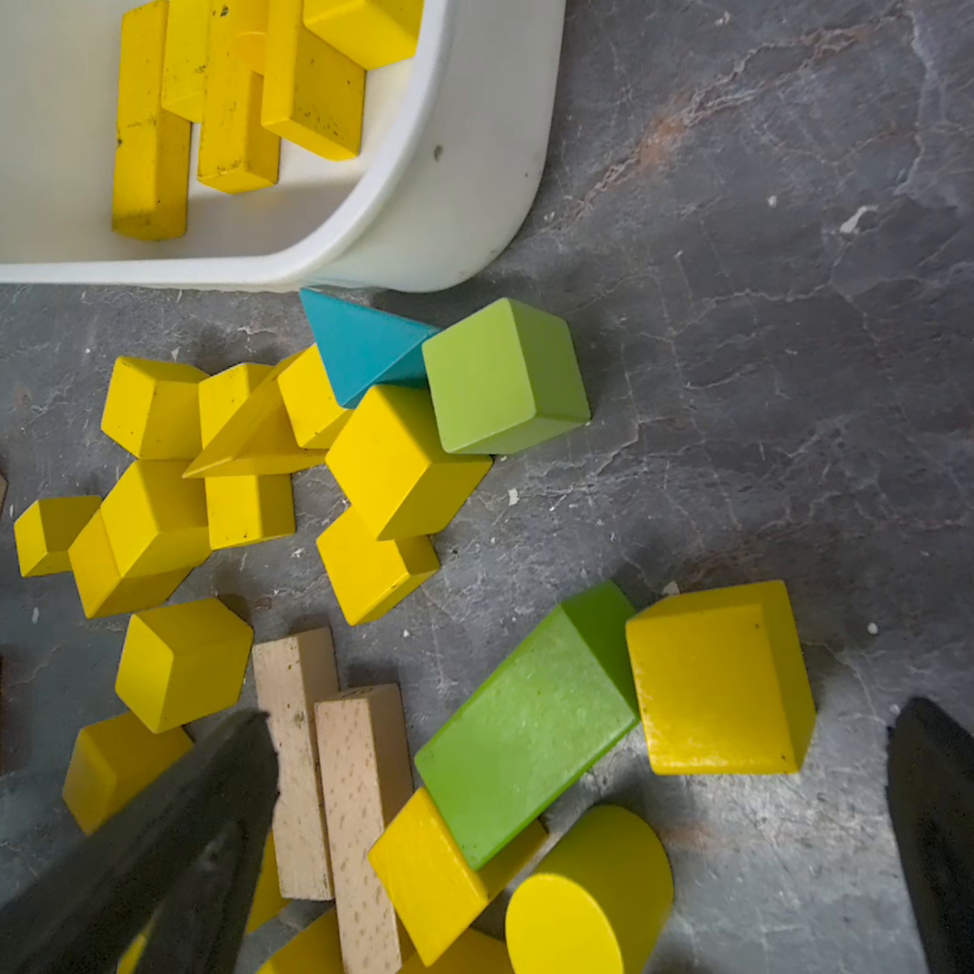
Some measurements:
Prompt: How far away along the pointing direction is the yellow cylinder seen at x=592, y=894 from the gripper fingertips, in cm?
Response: 1.4

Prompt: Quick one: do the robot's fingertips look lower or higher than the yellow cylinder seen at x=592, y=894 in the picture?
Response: higher

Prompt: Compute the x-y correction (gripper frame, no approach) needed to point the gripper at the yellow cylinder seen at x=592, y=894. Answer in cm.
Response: 0.4 to the right, 6.1 down

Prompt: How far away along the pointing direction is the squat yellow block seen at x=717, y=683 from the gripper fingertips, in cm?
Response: 2.5

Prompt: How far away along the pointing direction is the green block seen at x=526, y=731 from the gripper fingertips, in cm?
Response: 3.5

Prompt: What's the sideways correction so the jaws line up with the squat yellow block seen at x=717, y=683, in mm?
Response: 28 to the right

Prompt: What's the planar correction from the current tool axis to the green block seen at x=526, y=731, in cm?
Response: 1.1 to the left, 4.0 down

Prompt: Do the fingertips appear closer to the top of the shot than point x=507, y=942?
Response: yes

